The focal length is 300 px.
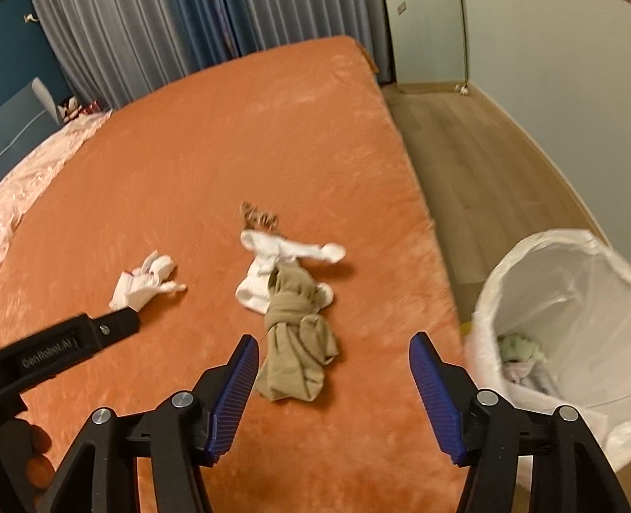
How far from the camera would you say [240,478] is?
192 mm

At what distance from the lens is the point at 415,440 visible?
18.7 centimetres

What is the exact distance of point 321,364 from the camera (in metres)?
0.23

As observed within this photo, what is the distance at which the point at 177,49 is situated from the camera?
144.5 cm

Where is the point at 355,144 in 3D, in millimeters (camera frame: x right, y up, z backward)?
(61, 177, -445)

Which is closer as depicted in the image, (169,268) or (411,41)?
(169,268)

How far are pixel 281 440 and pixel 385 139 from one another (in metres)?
0.45

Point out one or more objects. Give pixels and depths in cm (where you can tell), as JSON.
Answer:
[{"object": "crumpled white sock", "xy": [260, 275]}, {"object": "grey-blue curtains", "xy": [141, 16]}, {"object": "wood floor", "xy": [467, 146], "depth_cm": 118.1}, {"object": "white plastic bag", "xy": [572, 290], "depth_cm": 25.8}]

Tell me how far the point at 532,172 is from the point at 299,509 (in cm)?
138.6

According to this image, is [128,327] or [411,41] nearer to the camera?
[128,327]

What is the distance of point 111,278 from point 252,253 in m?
0.25

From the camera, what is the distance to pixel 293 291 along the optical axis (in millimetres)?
245

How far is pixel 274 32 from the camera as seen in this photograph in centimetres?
144.2

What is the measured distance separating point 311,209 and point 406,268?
0.14 m

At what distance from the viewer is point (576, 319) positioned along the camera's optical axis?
0.882 feet

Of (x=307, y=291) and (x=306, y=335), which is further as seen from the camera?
(x=307, y=291)

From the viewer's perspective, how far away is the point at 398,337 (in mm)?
247

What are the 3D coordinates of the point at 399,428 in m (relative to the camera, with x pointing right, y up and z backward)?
(0.064, -0.133, -0.196)
